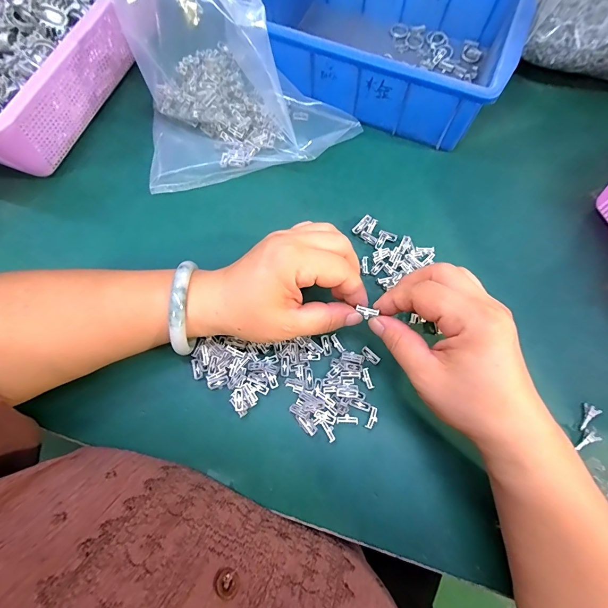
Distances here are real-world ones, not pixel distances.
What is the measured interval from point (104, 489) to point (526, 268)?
1.192 ft

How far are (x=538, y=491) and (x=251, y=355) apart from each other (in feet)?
0.645

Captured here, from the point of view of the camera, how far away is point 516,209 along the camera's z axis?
316 mm

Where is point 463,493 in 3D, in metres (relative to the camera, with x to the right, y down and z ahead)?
(0.117, 0.139, 0.239)

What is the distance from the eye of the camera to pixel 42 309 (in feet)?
0.690

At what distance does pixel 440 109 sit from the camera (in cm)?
29.6

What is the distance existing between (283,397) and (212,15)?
37.9 cm

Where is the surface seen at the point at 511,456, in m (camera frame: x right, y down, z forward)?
(0.111, 0.082, 0.175)

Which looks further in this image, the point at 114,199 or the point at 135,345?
the point at 114,199

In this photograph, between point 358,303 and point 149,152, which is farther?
point 149,152

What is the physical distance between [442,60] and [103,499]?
1.641ft

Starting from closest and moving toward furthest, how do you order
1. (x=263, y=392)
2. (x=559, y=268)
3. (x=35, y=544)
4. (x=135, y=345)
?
1. (x=35, y=544)
2. (x=135, y=345)
3. (x=263, y=392)
4. (x=559, y=268)

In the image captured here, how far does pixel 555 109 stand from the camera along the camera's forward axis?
35.3cm

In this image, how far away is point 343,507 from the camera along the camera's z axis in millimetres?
235

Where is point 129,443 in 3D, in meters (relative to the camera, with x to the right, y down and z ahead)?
(-0.133, 0.106, 0.248)

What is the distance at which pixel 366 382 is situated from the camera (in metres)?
0.257

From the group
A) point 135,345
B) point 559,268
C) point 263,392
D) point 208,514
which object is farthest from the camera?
point 559,268

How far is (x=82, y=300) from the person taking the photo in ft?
0.702

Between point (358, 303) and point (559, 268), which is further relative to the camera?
point (559, 268)

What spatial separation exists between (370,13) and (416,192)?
0.249 metres

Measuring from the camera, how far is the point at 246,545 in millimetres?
194

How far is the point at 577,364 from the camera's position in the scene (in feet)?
0.869

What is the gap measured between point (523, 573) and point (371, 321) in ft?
0.558
